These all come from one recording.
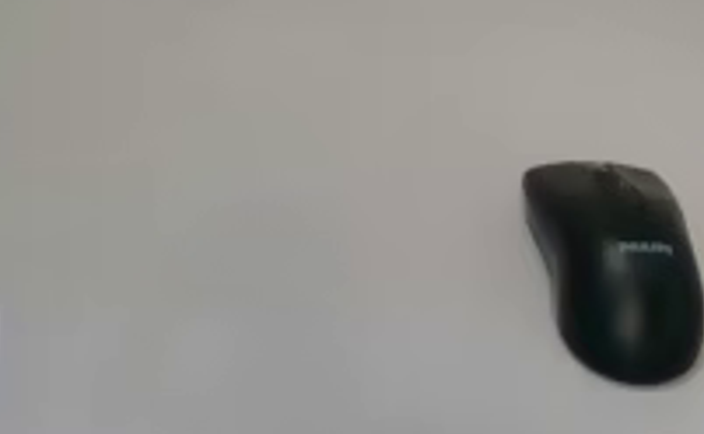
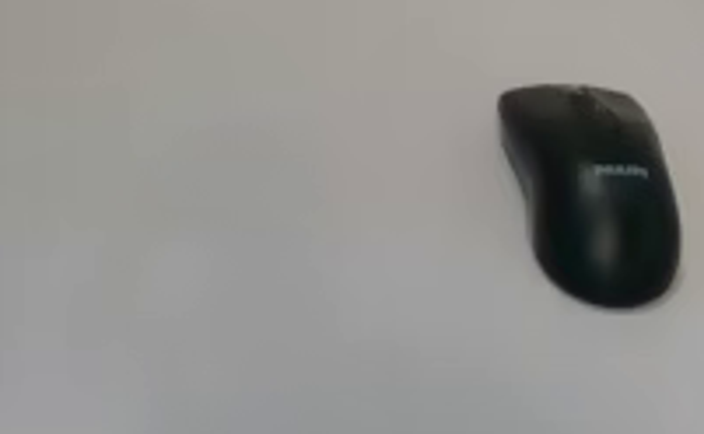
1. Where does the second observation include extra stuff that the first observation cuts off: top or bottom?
bottom
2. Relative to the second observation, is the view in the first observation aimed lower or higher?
higher
